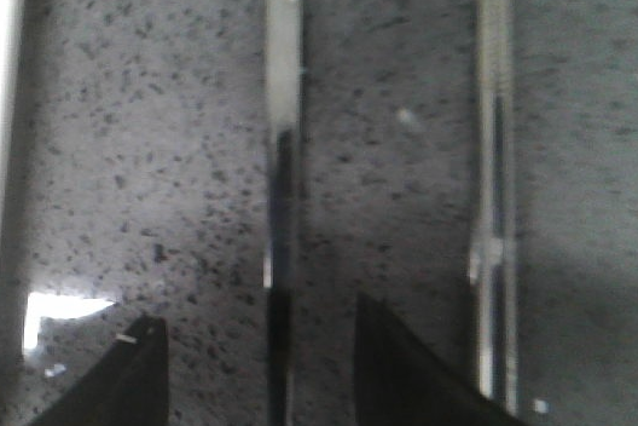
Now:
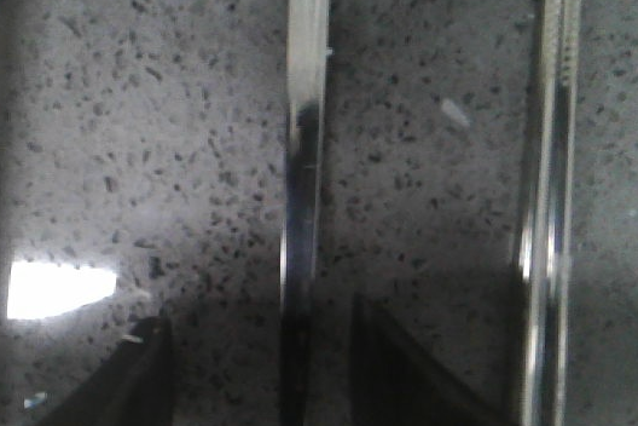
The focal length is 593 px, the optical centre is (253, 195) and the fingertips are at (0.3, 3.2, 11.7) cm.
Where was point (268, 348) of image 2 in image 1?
[257, 324]
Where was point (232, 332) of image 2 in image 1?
[226, 309]
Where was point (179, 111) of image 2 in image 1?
[177, 120]
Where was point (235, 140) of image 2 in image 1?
[225, 144]
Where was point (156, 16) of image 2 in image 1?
[157, 41]
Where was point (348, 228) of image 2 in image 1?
[323, 218]
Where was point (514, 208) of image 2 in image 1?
[464, 201]
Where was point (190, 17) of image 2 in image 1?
[185, 42]
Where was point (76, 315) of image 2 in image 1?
[91, 295]
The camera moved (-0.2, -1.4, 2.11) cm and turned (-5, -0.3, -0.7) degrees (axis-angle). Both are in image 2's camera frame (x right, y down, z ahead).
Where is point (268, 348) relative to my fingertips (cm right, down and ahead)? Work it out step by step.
Match in image 1: (257, 324)
Lens distortion: small
Without the rotation = (257, 324) rotated by (5, 0.3, 0.7) degrees = (259, 271)
Disparity in y = 271 - 348 = -77 px
Pixels from centre = 271 - 195 = 76 px
Depth = (focal length × move down - pixels from centre × move ahead) / disparity = (593 × (-1.4) - 76 × 2.11) / (-77) = (-830.2 - 160.36) / (-77) = -990.56 / (-77) = 12.9 cm
Right of the camera = (x - centre x) × depth / focal length = (268 - 253) × 12.9 / 593 = 0.3 cm
Down from the camera = (y - centre y) × depth / focal length = (348 - 195) × 12.9 / 593 = 3.3 cm
From the fingertips = (right, down, depth) - fingertips = (0.3, 3.3, 12.9) - (0.3, 3.2, 11.7) = (0.0, 0.1, 1.2) cm
Between the fingers? maybe
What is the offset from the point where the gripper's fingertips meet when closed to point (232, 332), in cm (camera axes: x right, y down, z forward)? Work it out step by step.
Match in image 1: (226, 309)
Lens distortion: small
Without the rotation = (226, 309) rotated by (5, 0.3, 0.7) degrees = (228, 256)
Disparity in y = 256 - 332 = -76 px
Pixels from centre = 256 - 195 = 61 px
Depth = (focal length × move down - pixels from centre × move ahead) / disparity = (593 × (-1.4) - 61 × 2.11) / (-76) = (-830.2 - 128.71) / (-76) = -958.91 / (-76) = 12.6 cm
Right of the camera = (x - centre x) × depth / focal length = (232 - 253) × 12.6 / 593 = -0.4 cm
Down from the camera = (y - centre y) × depth / focal length = (332 - 195) × 12.6 / 593 = 2.9 cm
From the fingertips = (right, down, depth) - fingertips = (-0.4, 2.9, 12.6) - (0.3, 3.2, 11.7) = (-0.7, -0.3, 0.9) cm
Between the fingers? maybe
